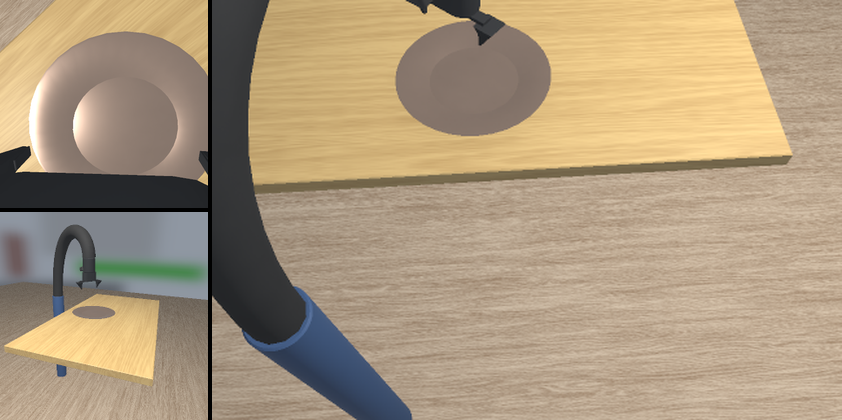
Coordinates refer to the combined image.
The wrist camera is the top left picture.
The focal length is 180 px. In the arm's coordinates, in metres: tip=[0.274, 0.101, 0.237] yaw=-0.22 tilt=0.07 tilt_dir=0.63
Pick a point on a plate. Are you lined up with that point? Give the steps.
Plate: pixel (124, 109)
Spot straight below the gripper: (118, 98)
Gap right in the picture ≈ 0.009 m
Gap up in the picture ≈ -0.015 m
Picture right, in the arm's axes = (cos(yaw), sin(yaw)) = (cos(-0.22), sin(-0.22)) = (0.976, -0.218)
Picture up, in the arm's axes = (-sin(yaw), cos(yaw)) = (0.218, 0.976)
Move = gap right · picture right + gap up · picture up = 0.009 · (0.976, -0.218) + (-0.015) · (0.218, 0.976) = (0.006, -0.017) m
New position = tip + move = (0.274, 0.101) + (0.006, -0.017) = (0.280, 0.084) m
Distance to move = √(0.006² + (-0.017)²) = 0.018 m
Lined up (within 0.02 m)? 0.018 < 0.02, so yes
